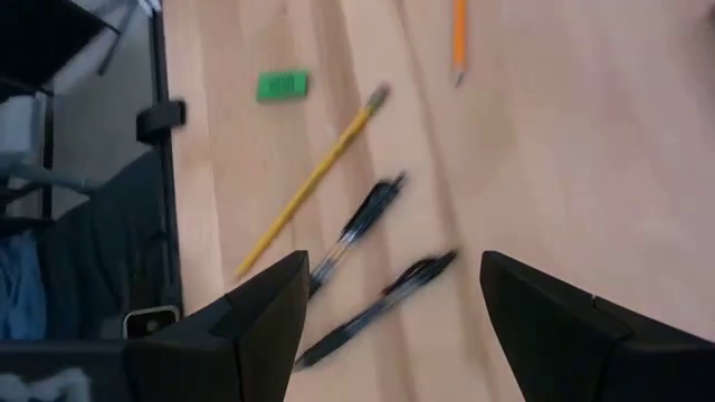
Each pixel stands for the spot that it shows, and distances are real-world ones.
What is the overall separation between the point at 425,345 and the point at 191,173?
0.237 meters

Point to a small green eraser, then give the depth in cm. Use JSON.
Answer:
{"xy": [282, 85], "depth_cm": 28.5}

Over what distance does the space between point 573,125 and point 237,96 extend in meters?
0.254

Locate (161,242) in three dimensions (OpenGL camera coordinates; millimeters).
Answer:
(-173, -35, -314)

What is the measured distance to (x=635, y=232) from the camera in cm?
19.5

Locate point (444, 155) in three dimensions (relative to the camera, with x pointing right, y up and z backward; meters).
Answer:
(0.056, 0.031, -0.238)

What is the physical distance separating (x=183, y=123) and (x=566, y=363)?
0.341 metres

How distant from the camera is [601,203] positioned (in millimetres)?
203

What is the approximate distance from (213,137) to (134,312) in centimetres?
15.0

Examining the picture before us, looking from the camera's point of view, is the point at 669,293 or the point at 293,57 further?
the point at 293,57

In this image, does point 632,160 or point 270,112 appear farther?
point 270,112

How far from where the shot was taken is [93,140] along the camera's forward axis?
5.152 feet

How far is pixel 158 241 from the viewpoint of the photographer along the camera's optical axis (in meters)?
0.314

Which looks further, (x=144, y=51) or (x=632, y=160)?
(x=144, y=51)

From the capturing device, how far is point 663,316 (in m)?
0.186

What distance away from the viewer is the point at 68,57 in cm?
165.5

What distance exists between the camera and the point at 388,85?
25.9 centimetres

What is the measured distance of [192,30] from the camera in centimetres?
33.7

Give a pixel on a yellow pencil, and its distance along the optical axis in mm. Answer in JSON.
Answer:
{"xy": [313, 184], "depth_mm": 268}
